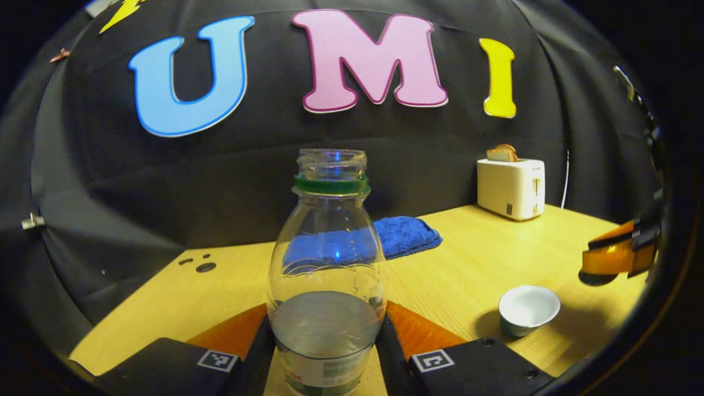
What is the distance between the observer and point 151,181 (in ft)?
1.28

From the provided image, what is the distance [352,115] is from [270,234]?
0.38 meters

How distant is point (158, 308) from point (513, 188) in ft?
2.73

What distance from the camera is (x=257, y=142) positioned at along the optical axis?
438 millimetres

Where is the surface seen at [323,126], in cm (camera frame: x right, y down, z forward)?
(-5.9, -17.3, 46.1)

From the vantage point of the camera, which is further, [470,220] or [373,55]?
[470,220]

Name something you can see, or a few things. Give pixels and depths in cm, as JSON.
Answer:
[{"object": "wooden tabletop", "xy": [476, 257], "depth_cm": 37.1}]

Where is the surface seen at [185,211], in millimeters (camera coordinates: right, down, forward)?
(-406, 38, 448)

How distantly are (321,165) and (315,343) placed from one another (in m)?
0.09

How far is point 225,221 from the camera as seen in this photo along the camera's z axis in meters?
0.49

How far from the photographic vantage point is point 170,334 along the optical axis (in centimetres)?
19.8

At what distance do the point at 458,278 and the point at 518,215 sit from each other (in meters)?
0.30

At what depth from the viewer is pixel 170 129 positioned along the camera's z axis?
36.2cm

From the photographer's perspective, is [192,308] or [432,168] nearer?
[192,308]

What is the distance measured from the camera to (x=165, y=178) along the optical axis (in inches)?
15.80

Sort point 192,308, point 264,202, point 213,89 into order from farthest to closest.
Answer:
point 264,202
point 213,89
point 192,308

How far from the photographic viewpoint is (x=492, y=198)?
0.57 m

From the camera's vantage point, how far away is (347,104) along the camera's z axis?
0.45 m
